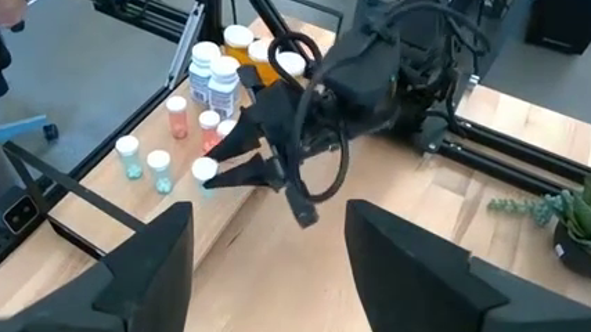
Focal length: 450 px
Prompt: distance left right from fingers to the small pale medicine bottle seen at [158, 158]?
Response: left 10.1 centimetres

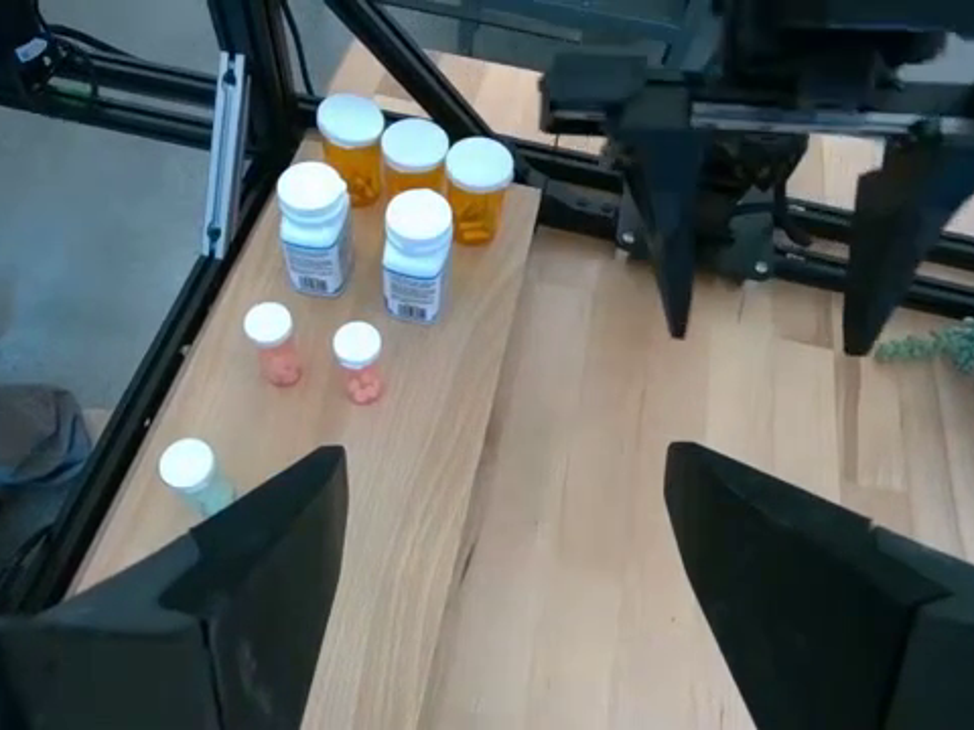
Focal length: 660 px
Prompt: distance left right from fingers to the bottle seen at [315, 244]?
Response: left 9.5 centimetres

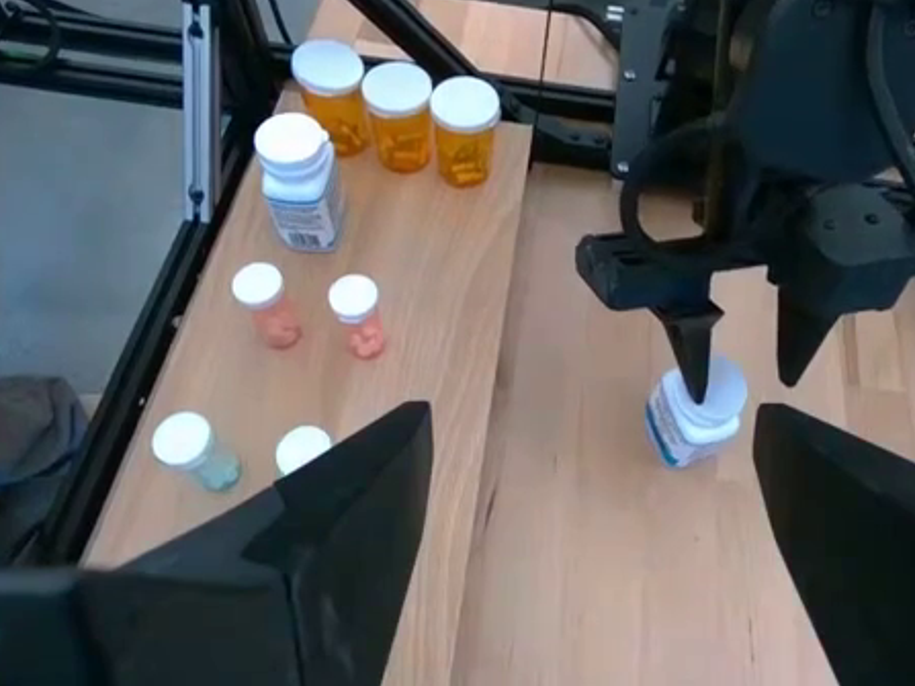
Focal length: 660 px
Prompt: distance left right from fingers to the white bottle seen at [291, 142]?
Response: left 14.6 centimetres

